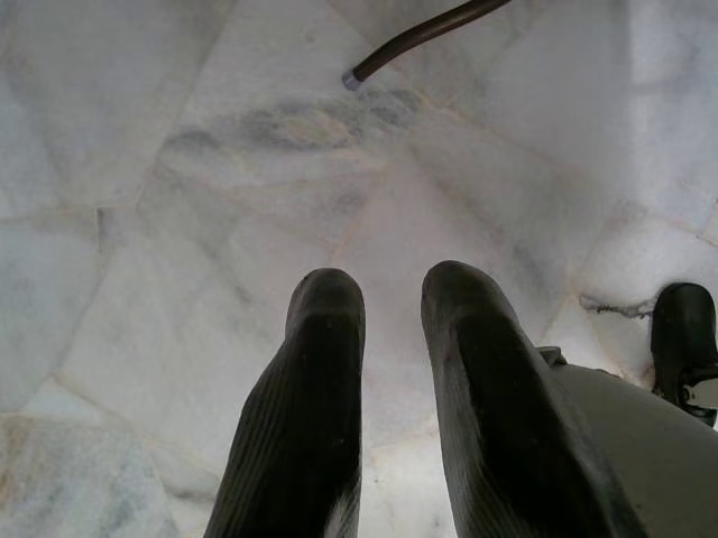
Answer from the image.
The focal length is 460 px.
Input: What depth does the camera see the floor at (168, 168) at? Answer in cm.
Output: Roughly 71.1 centimeters
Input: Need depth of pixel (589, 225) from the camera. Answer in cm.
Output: Roughly 62.1 centimeters
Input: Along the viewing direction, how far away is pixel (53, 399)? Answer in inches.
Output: Roughly 28.8 inches
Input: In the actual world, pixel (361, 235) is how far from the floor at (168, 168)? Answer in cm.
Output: Roughly 32.5 centimeters
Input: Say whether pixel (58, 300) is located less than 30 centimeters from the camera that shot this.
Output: Nope
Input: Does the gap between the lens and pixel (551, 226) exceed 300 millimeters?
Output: Yep
